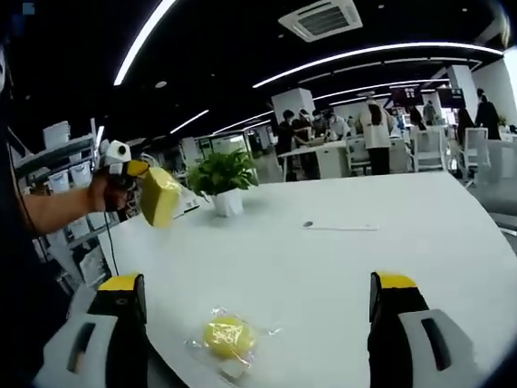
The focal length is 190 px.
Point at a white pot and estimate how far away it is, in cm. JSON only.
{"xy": [226, 202], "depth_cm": 92.2}
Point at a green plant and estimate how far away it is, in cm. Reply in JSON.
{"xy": [224, 172], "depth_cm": 87.6}
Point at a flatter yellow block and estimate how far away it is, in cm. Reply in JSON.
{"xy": [160, 189], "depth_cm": 27.4}
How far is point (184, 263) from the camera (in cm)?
59.3
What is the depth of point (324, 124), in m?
4.028
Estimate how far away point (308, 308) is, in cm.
31.0
